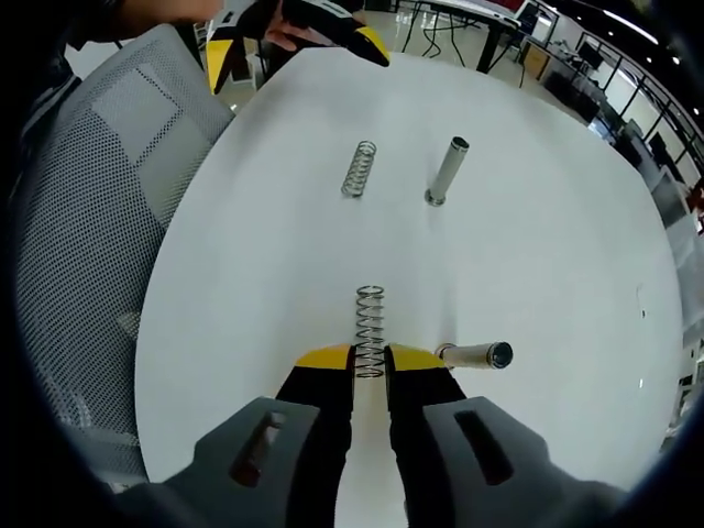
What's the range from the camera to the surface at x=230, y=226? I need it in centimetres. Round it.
15

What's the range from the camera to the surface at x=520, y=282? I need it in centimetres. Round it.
15

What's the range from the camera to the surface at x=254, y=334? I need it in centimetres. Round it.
12

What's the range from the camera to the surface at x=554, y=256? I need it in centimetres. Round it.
17

